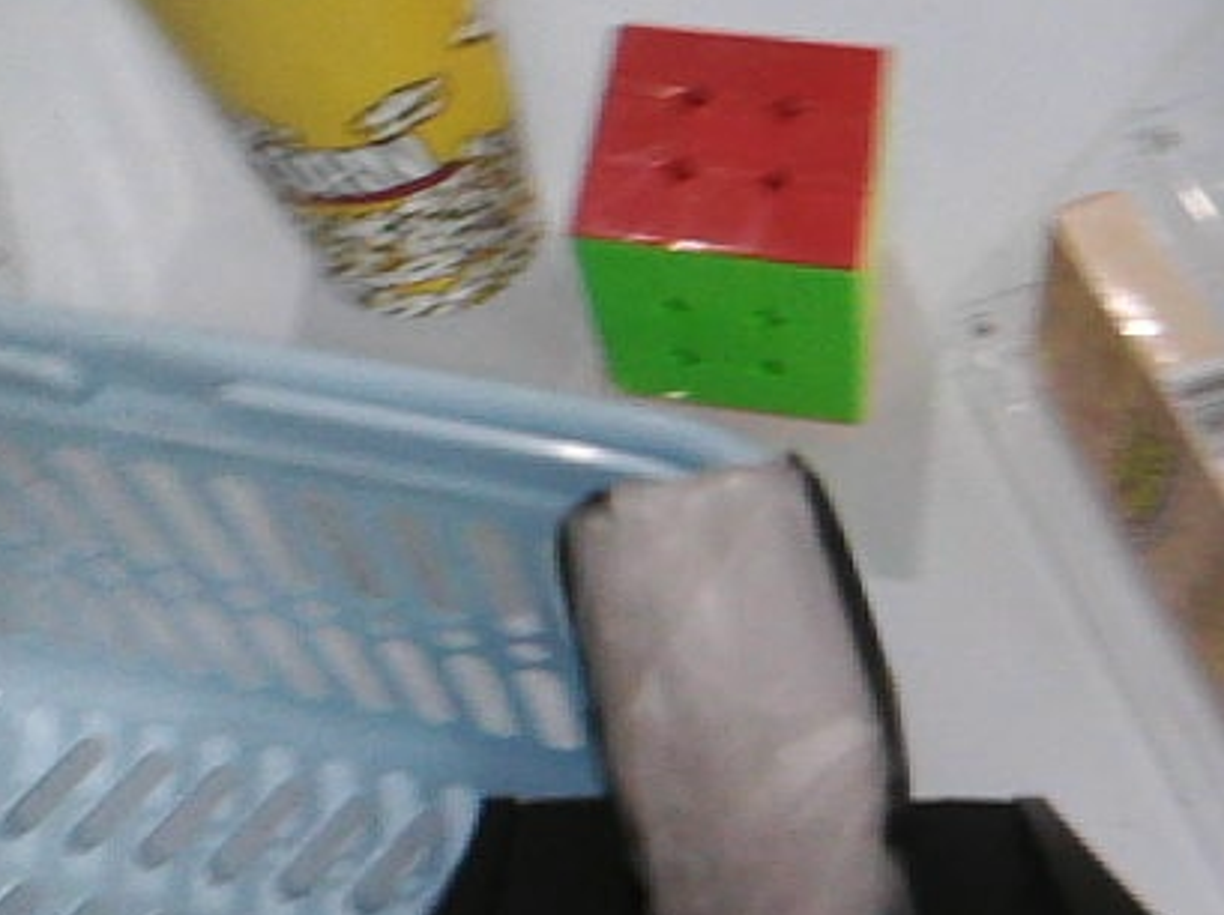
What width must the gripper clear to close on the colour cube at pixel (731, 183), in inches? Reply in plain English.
Looks like 3.5 inches.
